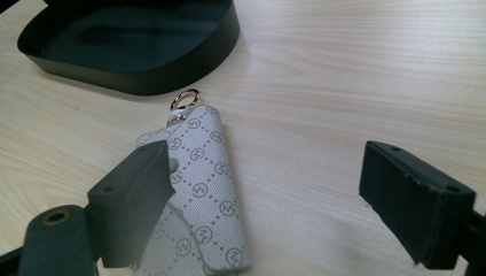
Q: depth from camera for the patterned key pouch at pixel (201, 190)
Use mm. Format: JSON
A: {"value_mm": 136}
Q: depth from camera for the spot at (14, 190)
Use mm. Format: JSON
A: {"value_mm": 206}
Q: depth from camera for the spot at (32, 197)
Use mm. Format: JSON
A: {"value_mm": 197}
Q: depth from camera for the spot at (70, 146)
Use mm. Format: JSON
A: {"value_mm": 219}
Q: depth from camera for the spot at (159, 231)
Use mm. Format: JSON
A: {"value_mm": 134}
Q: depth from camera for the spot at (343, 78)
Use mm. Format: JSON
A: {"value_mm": 191}
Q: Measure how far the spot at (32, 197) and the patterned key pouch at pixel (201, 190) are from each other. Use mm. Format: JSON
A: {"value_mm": 158}
